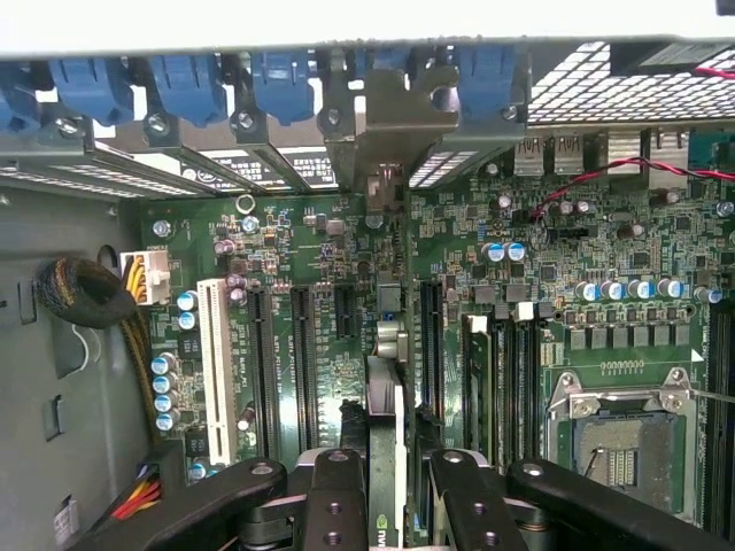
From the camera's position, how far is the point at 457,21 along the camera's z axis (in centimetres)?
6.3

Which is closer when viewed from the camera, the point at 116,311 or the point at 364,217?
the point at 116,311

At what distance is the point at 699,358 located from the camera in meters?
0.223

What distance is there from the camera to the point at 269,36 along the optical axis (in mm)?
62

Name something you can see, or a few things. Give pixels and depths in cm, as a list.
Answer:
- thin dark green gpu [389, 436]: 12.7 cm

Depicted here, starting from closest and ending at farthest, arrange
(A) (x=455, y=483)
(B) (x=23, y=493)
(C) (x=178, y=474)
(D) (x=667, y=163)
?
(A) (x=455, y=483)
(B) (x=23, y=493)
(D) (x=667, y=163)
(C) (x=178, y=474)

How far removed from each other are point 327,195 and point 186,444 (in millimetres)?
139

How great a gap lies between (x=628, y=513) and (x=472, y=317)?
0.400ft

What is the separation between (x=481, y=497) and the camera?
8.5 cm

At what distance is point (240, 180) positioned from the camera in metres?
0.175

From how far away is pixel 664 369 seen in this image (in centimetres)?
22.3

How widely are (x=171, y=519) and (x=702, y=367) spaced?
24.9 centimetres

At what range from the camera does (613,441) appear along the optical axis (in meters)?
0.224

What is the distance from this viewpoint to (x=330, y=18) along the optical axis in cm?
6.2

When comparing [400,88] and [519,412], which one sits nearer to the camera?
[400,88]

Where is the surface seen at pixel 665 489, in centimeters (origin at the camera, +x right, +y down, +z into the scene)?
(15.2, 10.7, 22.8)

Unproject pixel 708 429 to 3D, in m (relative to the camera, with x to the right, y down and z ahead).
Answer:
(0.173, 0.076, 0.226)

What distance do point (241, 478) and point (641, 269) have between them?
0.684 ft
